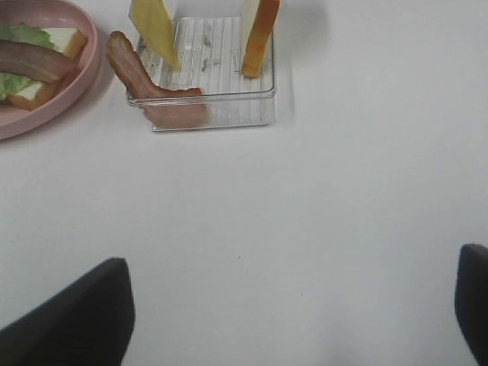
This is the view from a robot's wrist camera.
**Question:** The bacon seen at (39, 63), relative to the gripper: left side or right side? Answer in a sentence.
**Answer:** I'd say left.

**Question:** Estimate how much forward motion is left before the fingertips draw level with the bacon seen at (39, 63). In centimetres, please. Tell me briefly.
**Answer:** Around 37 cm forward.

